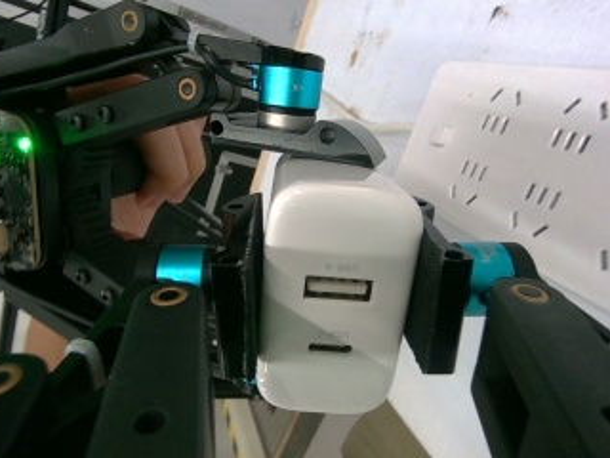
If the robot picked up the white power strip at (546, 157), it would carry it to the white charger at (344, 228) by moving it to the left in the frame.
the depth move for the white charger at (344, 228) to reach the white power strip at (546, 157), relative to the camera, is farther
the on-screen vertical direction for getting the white power strip at (546, 157) to the white charger at (344, 228) is down
